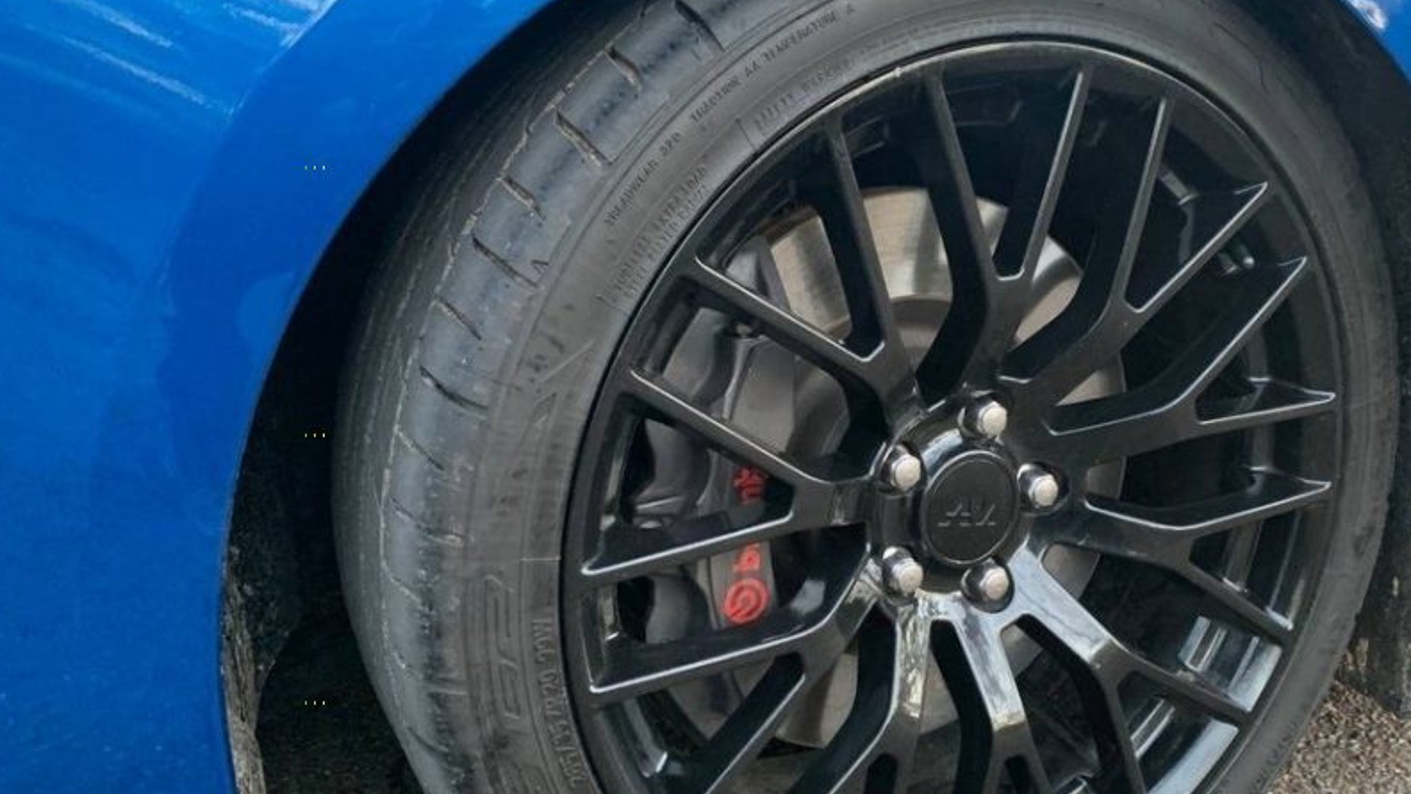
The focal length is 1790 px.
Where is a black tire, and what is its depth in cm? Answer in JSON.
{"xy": [559, 323], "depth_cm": 100.0}
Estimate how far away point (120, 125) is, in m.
0.915
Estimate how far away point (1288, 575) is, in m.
1.282
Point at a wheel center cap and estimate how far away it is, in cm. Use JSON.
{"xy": [969, 507], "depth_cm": 114.3}
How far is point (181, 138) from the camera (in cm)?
92.2
